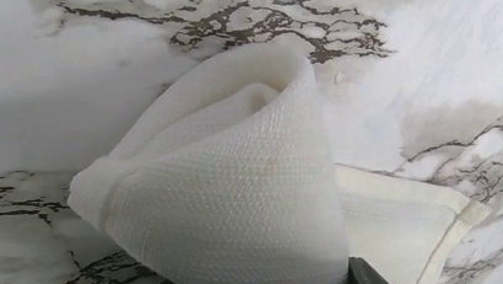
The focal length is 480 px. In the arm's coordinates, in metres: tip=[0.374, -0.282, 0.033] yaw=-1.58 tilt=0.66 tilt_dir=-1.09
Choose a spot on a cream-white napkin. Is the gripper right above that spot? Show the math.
Cream-white napkin: at (223, 192)
Spot straight below the gripper: (278, 268)
Offset right in the picture ≈ -0.022 m
Offset up in the picture ≈ 0.043 m
Picture right, in the arm's axes = (cos(yaw), sin(yaw)) = (cos(-1.58), sin(-1.58)) = (-0.009, -1.000)
Picture up, in the arm's axes = (-sin(yaw), cos(yaw)) = (1.000, -0.009)
Move = offset right × picture right + offset up × picture up = -0.022 × (-0.009, -1.000) + 0.043 × (1.000, -0.009) = (0.043, 0.022) m
New position = tip + move = (0.374, -0.282) + (0.043, 0.022) = (0.417, -0.260) m
Distance to move = √(0.043² + 0.022²) = 0.048 m
Lined up (within 0.02 m)? 0.048 ≥ 0.02, so no
